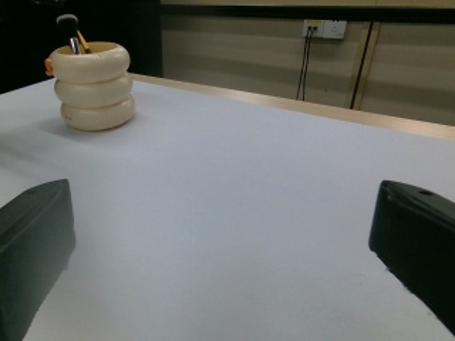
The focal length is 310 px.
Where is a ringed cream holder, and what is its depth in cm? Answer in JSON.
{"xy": [94, 81], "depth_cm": 37.4}
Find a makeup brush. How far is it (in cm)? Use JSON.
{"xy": [66, 20], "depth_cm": 39.2}
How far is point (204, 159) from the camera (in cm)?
34.0
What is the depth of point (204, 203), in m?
0.275
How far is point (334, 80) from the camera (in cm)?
140.5
